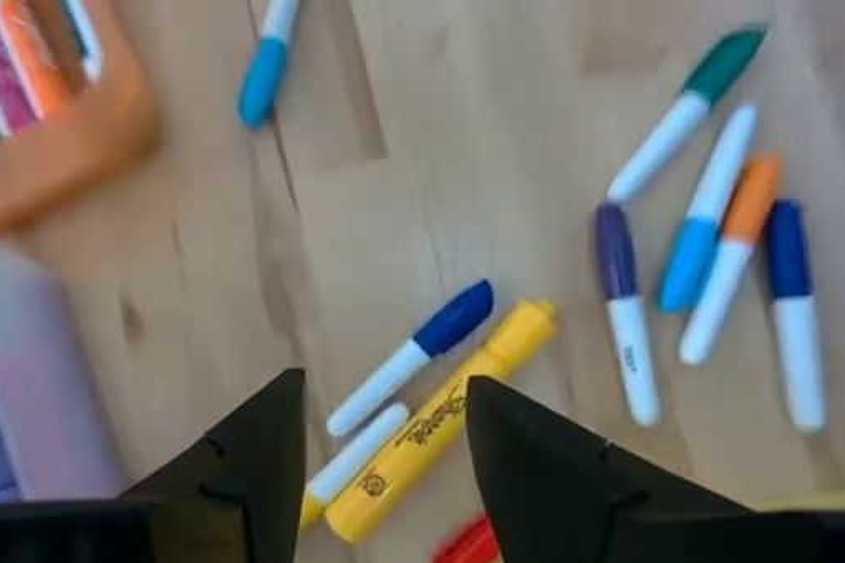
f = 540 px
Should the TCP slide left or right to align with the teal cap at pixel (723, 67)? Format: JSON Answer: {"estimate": "right"}
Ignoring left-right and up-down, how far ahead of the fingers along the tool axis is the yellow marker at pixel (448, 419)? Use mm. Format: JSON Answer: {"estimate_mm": 88}
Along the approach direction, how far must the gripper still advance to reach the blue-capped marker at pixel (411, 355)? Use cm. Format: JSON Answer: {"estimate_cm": 10.2}
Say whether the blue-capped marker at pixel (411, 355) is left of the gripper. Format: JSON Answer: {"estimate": false}
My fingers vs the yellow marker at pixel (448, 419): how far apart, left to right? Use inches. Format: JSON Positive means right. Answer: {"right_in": 1.2}
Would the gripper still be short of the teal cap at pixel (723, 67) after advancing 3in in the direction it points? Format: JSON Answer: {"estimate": true}
